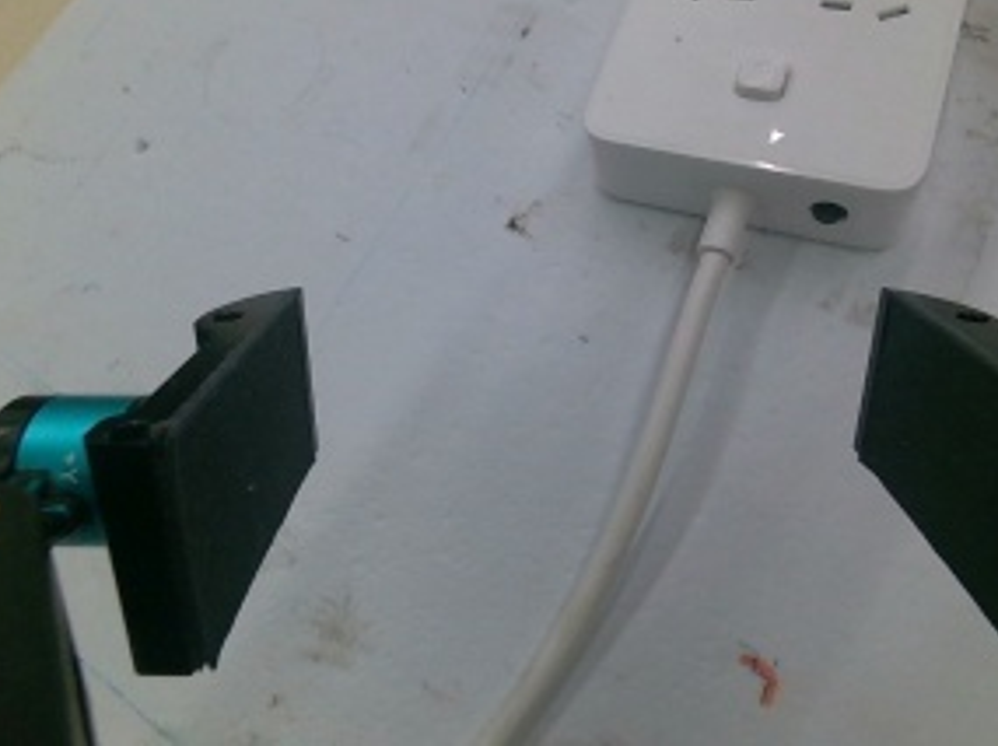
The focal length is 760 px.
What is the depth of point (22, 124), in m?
0.306
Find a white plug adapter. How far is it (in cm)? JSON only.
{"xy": [768, 92], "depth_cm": 19.4}
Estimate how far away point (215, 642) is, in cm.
7.9
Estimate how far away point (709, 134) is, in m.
0.195
